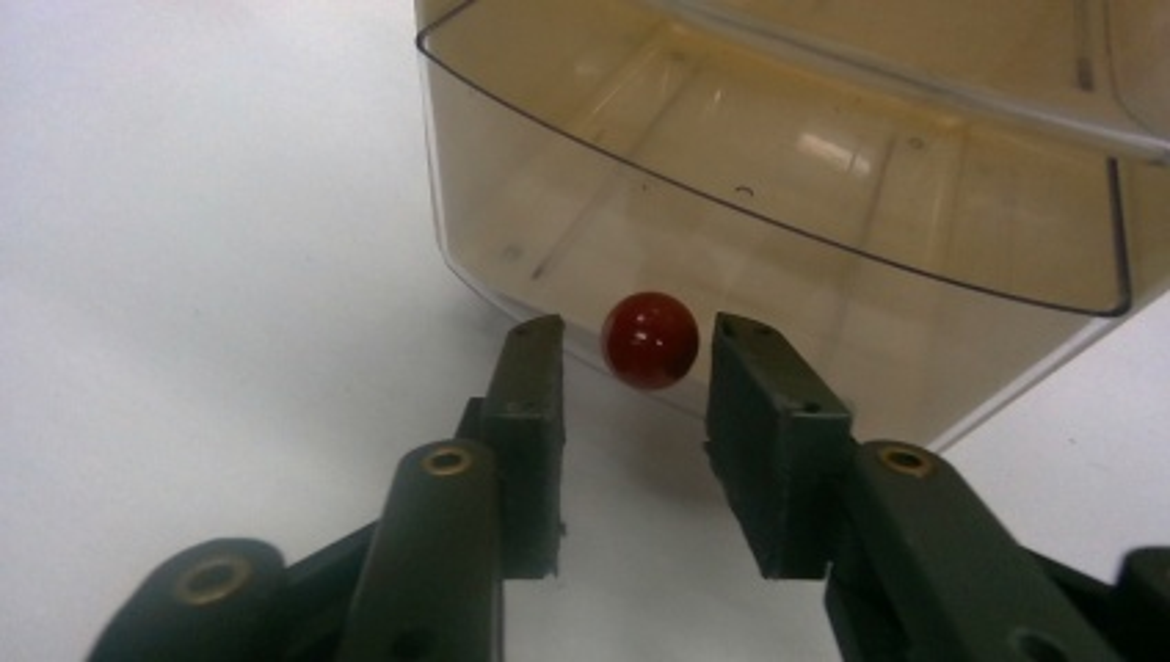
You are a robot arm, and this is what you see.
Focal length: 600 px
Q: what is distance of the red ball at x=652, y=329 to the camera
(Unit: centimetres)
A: It's about 8.4 centimetres away.
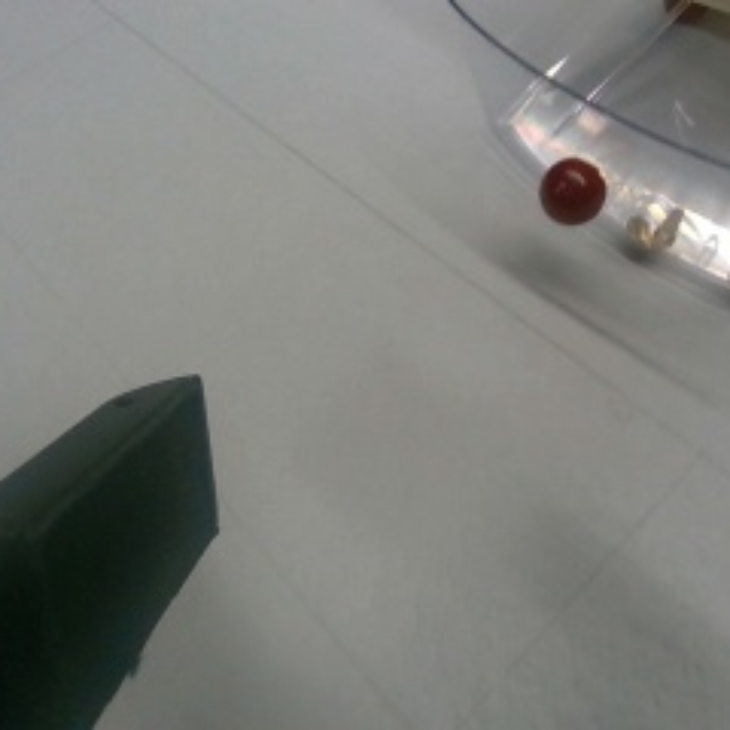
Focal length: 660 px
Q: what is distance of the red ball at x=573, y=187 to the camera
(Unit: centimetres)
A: It's about 16.7 centimetres away.
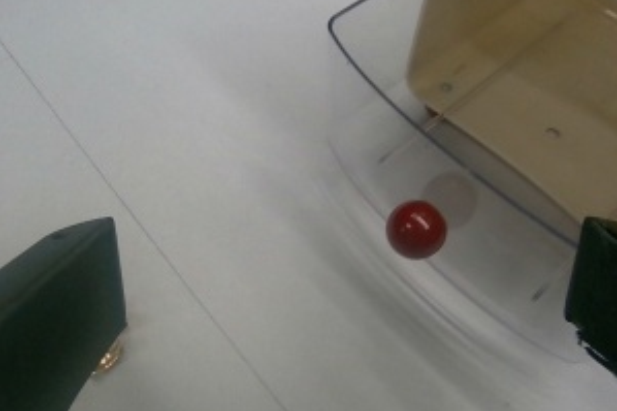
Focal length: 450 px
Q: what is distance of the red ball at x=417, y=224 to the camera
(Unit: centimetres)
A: It's about 12.9 centimetres away.
